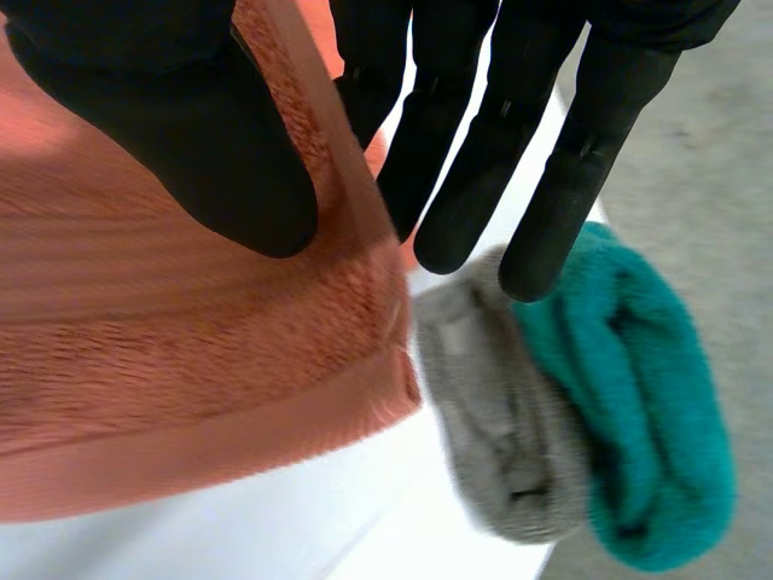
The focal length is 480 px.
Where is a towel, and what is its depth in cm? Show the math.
Location: (519, 453)
Edge pixels: (445, 286), (555, 539)
Span in the image = sqrt((555 - 445)^2 + (539 - 286)^2) = 276 px
True span ≈ 15.8 cm
Distance = focal length * true span / span in the image = 480 * 15.8 / 276 = 27.5 cm
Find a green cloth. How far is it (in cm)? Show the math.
Location: (612, 335)
Edge pixels: (581, 413), (708, 366)
Span in the image = sqrt((708 - 581)^2 + (413 - 366)^2) = 135 px
True span ≈ 6.1 cm
Distance = focal length * true span / span in the image = 480 * 6.1 / 135 = 21.7 cm
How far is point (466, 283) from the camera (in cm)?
32.2
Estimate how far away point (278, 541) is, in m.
0.208
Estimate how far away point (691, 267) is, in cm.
57.1
